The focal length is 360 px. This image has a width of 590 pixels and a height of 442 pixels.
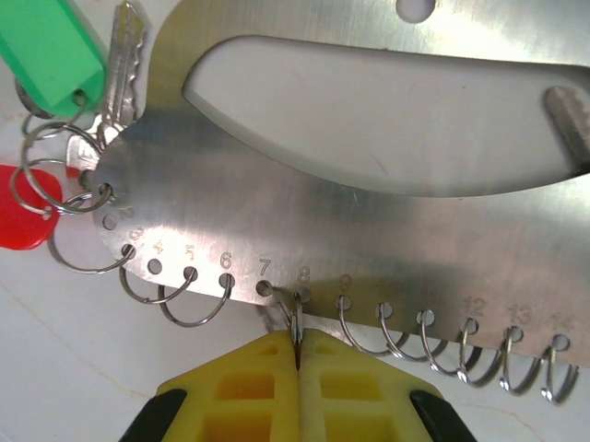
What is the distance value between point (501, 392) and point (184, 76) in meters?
0.12

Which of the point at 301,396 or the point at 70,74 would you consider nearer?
the point at 301,396

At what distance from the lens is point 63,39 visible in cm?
9.0

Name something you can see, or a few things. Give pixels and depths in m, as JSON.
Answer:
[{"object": "green-headed key", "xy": [46, 46], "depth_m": 0.091}]

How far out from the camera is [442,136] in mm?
86

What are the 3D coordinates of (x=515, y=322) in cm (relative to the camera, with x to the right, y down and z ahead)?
(5.3, 2.4, 8.6)

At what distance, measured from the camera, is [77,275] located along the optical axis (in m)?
0.11

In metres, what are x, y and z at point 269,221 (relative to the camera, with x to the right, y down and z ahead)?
(-0.006, 0.000, 0.091)

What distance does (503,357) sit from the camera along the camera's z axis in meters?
0.09

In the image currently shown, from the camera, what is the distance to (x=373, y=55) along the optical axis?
84 mm

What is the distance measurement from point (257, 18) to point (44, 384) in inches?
5.40

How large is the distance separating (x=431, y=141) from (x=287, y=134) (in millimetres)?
35

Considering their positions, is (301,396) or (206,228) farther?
(206,228)

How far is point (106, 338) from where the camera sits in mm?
116

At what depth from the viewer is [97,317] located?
0.12m

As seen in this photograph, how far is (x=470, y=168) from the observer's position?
0.286 ft

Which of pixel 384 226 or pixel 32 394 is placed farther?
pixel 32 394
